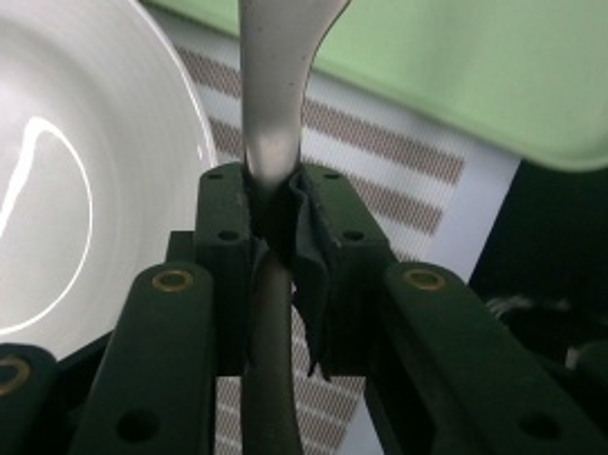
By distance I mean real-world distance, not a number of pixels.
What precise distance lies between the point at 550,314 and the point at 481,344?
18.0 centimetres

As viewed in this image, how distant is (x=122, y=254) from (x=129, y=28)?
8.6cm

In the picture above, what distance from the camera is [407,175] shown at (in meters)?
0.213

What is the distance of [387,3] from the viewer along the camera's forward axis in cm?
20.7

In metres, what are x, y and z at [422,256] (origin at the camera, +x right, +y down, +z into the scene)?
(0.049, 0.012, 0.216)

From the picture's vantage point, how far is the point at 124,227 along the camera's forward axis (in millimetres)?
186

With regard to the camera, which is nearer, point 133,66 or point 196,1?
point 133,66

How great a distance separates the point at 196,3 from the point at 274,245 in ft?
0.454

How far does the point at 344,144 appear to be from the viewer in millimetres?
210

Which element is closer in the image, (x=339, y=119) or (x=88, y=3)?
(x=88, y=3)

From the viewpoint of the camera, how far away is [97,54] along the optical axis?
17.2cm

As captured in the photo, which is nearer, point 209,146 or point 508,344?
point 508,344

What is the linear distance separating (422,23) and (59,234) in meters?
0.174

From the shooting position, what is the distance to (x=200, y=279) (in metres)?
0.075

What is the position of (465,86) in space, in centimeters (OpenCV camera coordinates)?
(6.6, -5.9, 21.2)

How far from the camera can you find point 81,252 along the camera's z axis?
0.625 ft

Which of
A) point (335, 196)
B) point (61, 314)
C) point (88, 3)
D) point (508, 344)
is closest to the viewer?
point (508, 344)

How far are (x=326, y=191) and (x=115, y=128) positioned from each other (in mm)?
116

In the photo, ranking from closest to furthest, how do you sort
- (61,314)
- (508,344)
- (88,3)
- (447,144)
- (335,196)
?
1. (508,344)
2. (335,196)
3. (88,3)
4. (61,314)
5. (447,144)

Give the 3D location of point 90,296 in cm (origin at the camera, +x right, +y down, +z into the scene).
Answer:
(-8.7, 2.9, 19.0)

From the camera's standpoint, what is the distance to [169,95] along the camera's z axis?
0.171 meters

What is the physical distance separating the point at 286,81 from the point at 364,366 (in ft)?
0.186

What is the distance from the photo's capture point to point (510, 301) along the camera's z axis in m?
0.222
